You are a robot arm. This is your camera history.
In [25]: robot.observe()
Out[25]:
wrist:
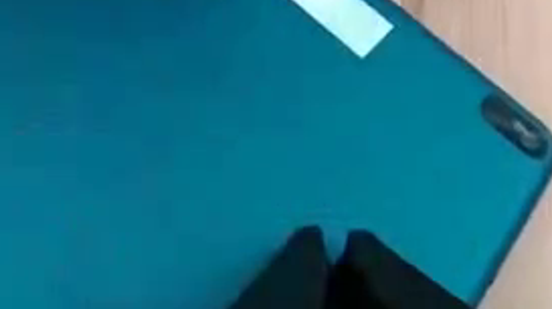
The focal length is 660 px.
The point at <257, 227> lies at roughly 4.6 inches from the camera.
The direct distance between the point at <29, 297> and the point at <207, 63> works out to 2.1 inches.
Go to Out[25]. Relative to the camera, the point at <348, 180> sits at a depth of 4.9 inches.
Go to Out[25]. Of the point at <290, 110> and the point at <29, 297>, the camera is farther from the point at <290, 110>.
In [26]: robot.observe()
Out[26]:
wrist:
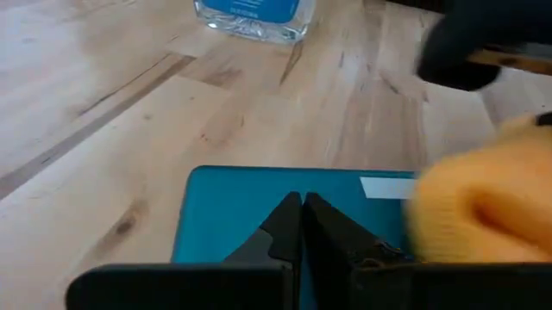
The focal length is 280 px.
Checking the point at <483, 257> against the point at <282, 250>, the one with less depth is the point at <282, 250>.
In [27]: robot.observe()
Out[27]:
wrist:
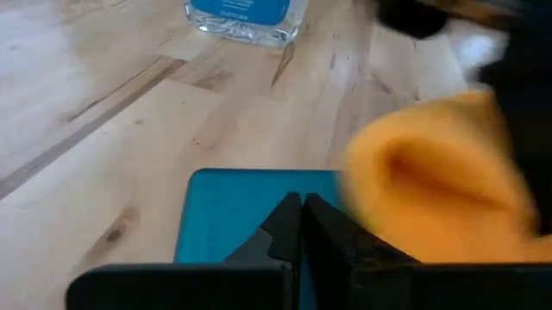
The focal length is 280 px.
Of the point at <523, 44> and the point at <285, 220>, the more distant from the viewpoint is the point at <523, 44>.
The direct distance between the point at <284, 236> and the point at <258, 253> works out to 0.4 inches.
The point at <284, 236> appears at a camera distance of 2.7 inches.
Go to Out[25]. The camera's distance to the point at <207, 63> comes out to 5.0 inches.
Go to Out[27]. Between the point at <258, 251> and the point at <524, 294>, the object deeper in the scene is the point at <258, 251>.
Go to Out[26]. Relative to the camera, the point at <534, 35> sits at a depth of 3.6 inches.
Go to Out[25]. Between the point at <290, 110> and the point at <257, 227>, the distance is 1.0 inches.
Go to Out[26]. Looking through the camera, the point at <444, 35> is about 4.9 inches away.
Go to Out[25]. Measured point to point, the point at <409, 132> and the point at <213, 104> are 1.6 inches apart.
